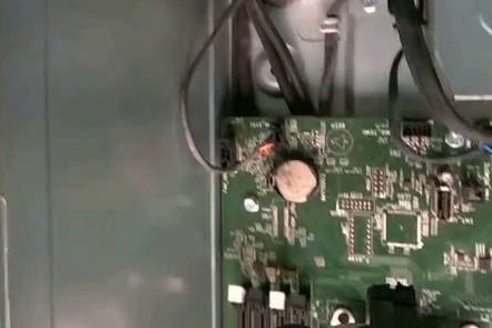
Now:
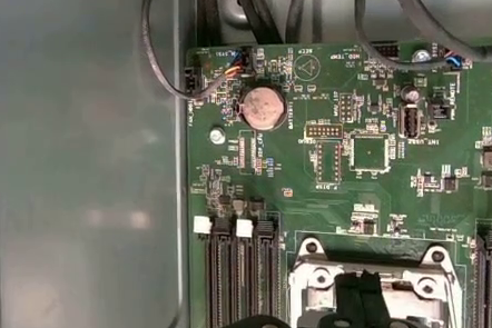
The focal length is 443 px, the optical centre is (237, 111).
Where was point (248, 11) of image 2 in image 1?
[281, 82]
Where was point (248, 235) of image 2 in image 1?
[281, 306]
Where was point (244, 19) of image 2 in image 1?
[277, 88]
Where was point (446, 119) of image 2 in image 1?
[481, 201]
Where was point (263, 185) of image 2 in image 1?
[296, 254]
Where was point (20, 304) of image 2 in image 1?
out of view
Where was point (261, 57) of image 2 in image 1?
[294, 129]
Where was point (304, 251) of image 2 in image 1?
[336, 322]
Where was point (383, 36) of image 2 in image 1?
[416, 111]
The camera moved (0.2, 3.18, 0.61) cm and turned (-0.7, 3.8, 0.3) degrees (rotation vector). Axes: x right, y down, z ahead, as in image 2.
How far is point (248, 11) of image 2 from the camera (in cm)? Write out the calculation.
Same point in image 1: (281, 82)
Lens distortion: small
With the camera's turn undone = (281, 82) rotated by (0.7, -3.8, -0.3) degrees = (251, 77)
Parallax in y = 77 − 11 = 66 px
Pixels from centre = 77 − 111 = -34 px
Depth = (focal length × move down − pixels from centre × move ahead) / parallax = (443 × 3.18 − (-34) × 0.61) / 66 = (1408.74 − (-20.74)) / 66 = 1429.48 / 66 = 21.7 cm
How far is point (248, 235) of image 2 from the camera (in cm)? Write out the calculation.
Same point in image 1: (281, 306)
Lens distortion: small
With the camera's turn undone = (281, 306) rotated by (0.7, -3.8, -0.3) degrees = (252, 299)
Parallax in y = 299 − 235 = 64 px
Pixels from centre = 299 − 111 = 188 px
Depth = (focal length × move down − pixels from centre × move ahead) / parallax = (443 × 3.18 − 188 × 0.61) / 64 = (1408.74 − 114.68) / 64 = 1294.06 / 64 = 20.2 cm
